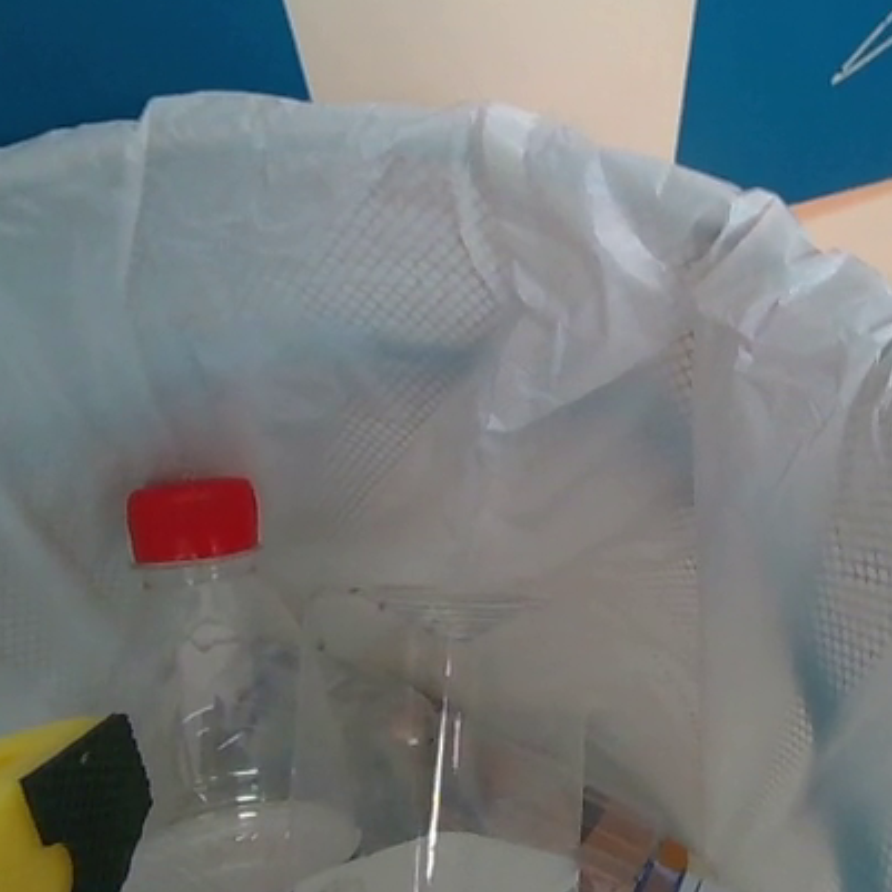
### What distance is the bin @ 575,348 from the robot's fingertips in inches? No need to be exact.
4 in

